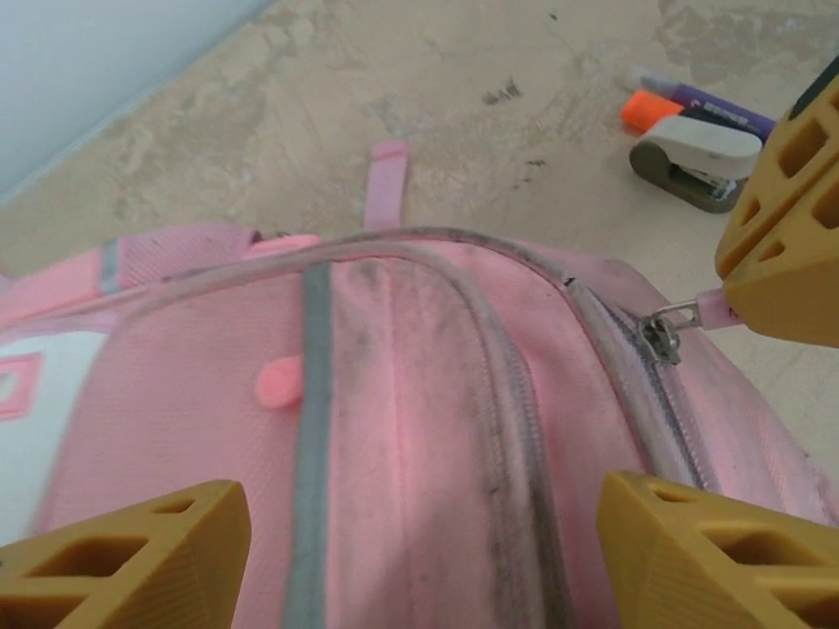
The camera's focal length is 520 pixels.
Give me the side offset to the marker at pixel column 709, row 101, measured from the fingertips. Measure in centimeters.

Right: 18.4 cm.

How far should I advance the hand so its fingertips are level with the marker at pixel column 709, row 101, in centimeters?

Approx. 29.1 cm.

How far above or below the gripper's pointing line is the marker at pixel column 709, row 101 in the wrist camera image, in centimeters?

Up: 5.0 cm.

